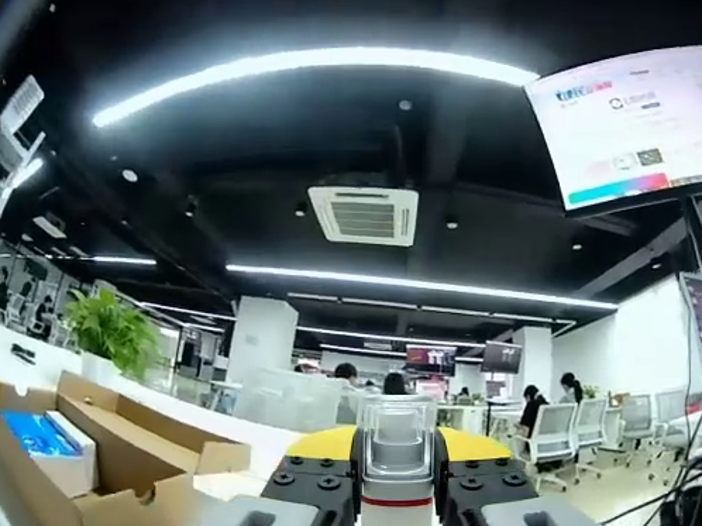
<question>Taking 10 meters as the threshold, is the spot at (195, 319) beyond it from the camera?</question>
<answer>Nope</answer>
<question>Check if the spot at (226, 74) is closer to camera than the spot at (175, 301).</question>
<answer>Yep</answer>
<question>depth of the spot at (157, 251)
Reply in plain English.</question>
<answer>That's 4.24 meters.</answer>
<question>Distance from camera to the spot at (432, 272): does it exceed 2 meters?</question>
<answer>Yep</answer>
<question>What's the distance to the spot at (399, 147) from the camera position? Reply in plain English.</question>
<answer>The camera is 2.25 meters from the spot at (399, 147).</answer>
<question>Depth to the spot at (618, 234), please. Reply in plain English.</question>
<answer>It's about 2.36 meters away.</answer>
